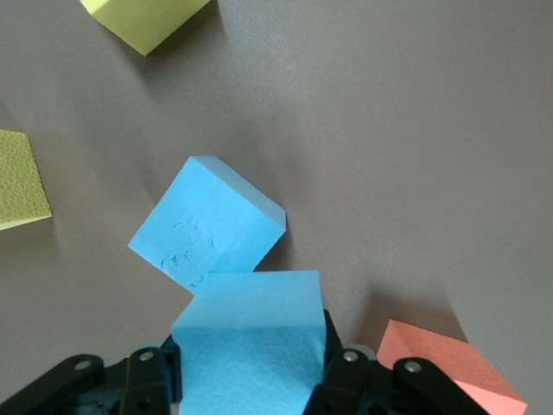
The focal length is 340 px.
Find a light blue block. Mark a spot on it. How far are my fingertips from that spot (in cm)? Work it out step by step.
Where the fingertips would meet: pixel (258, 337), depth ≈ 16.4 cm
Light blue block: pixel (212, 224), depth ≈ 17.1 cm
Forward = object depth - fingertip depth = 17.1 - 16.4 = 0.7 cm
Right of the fingertips ≈ -2.4 cm
Down from the fingertips ≈ -5.6 cm
Straight-line distance = sqrt(forward^2 + right^2 + down^2) = sqrt(0.7^2 + (-2.4)^2 + (-5.6)^2) = 6.1 cm
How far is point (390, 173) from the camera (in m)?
0.225
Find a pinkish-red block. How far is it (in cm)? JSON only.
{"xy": [460, 360], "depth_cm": 20.5}
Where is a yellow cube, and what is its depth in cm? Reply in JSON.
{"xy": [23, 202], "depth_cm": 21.6}
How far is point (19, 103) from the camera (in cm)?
22.9
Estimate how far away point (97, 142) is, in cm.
23.0
